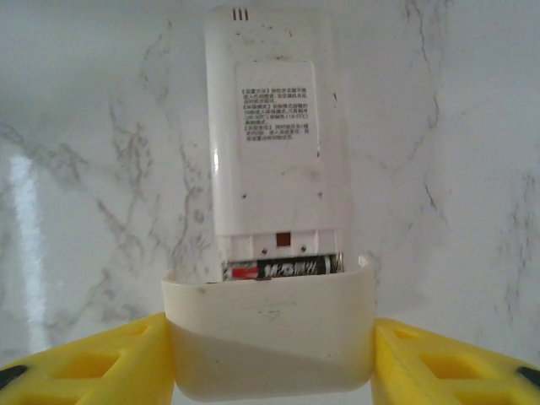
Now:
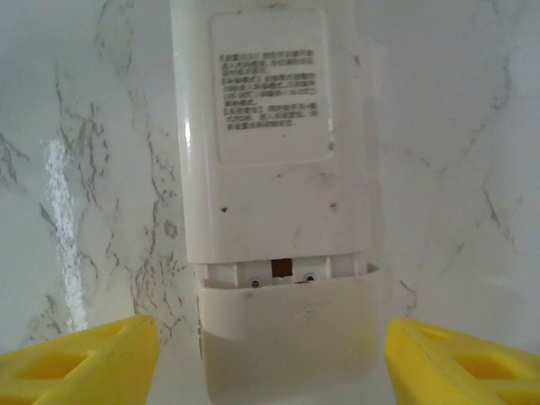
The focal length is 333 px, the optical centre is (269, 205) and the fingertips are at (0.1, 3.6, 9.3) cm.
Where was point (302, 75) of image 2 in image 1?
[298, 105]
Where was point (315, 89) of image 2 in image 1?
[307, 115]
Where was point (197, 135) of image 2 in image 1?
[224, 144]
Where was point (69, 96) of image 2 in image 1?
[121, 117]
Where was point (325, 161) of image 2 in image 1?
[314, 164]
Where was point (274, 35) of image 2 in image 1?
[279, 77]
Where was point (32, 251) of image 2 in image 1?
[91, 235]
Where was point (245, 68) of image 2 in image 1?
[260, 99]
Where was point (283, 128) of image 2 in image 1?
[285, 140]
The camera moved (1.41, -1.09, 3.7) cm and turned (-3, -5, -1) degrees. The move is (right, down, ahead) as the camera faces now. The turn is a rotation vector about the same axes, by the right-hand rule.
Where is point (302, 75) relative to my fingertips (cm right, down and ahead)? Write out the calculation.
Match in image 1: (298, 105)
Lens distortion: small
With the camera's turn undone = (298, 105) rotated by (3, 5, 1) degrees = (330, 85)
Parallax in x = 330 − 302 = 28 px
Pixels from centre = 330 − 269 = 61 px
Depth = (focal length × move right − pixels from centre × move ahead) ÷ parallax = (333 × 1.41 − 61 × 3.7) ÷ 28 = (469.53 − 225.7) ÷ 28 = 243.83 ÷ 28 = 8.7 cm
Right of the camera = (x − centre x) × depth ÷ focal length = (302 − 269) × 8.7 ÷ 333 = 0.9 cm
Down from the camera = (y − centre y) × depth ÷ focal length = (75 − 205) × 8.7 ÷ 333 = -3.4 cm
From the fingertips = (right, down, depth) − fingertips = (0.9, -3.4, 8.7) − (0.1, 3.6, 9.3) = (0.8, -7.0, -0.6) cm
Between the fingers? no
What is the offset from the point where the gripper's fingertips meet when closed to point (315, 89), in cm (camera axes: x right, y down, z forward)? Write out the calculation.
Match in image 1: (307, 115)
Lens distortion: small
With the camera's turn undone = (307, 115) rotated by (3, 5, 1) degrees = (339, 96)
Parallax in x = 339 − 315 = 24 px
Pixels from centre = 339 − 269 = 70 px
Depth = (focal length × move right − pixels from centre × move ahead) ÷ parallax = (333 × 1.41 − 70 × 3.7) ÷ 24 = (469.53 − 259) ÷ 24 = 210.53 ÷ 24 = 8.8 cm
Right of the camera = (x − centre x) × depth ÷ focal length = (315 − 269) × 8.8 ÷ 333 = 1.2 cm
Down from the camera = (y − centre y) × depth ÷ focal length = (89 − 205) × 8.8 ÷ 333 = -3.1 cm
From the fingertips = (right, down, depth) − fingertips = (1.2, -3.1, 8.8) − (0.1, 3.6, 9.3) = (1.1, -6.7, -0.5) cm
Between the fingers? no
